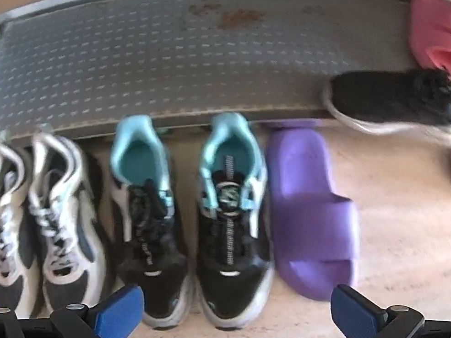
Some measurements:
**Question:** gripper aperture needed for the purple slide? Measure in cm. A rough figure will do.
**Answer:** 11cm.

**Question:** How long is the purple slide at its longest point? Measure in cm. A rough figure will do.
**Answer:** 24cm.

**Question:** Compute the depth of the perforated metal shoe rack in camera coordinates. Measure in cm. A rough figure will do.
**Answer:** 48cm.

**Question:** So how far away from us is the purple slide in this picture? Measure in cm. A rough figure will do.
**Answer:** 40cm.

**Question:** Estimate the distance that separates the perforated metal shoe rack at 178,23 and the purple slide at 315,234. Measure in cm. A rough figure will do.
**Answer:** 39cm.

